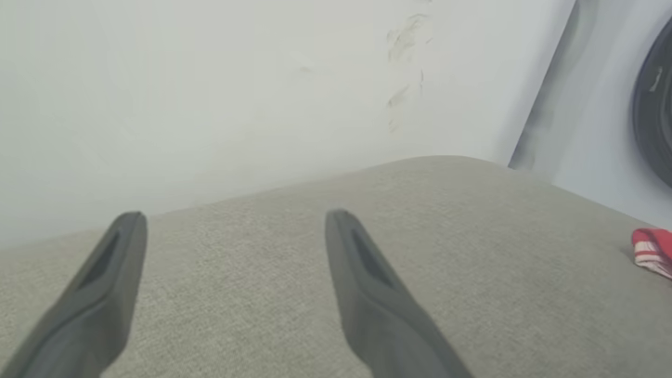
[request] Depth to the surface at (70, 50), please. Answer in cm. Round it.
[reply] approx. 36 cm
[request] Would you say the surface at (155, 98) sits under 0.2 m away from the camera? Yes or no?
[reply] no
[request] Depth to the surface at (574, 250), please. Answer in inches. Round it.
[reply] approx. 15 in
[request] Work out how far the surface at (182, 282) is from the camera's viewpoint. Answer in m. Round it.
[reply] approx. 0.25 m
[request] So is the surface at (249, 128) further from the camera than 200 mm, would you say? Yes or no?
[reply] yes
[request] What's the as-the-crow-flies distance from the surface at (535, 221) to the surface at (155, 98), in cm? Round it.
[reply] approx. 37 cm
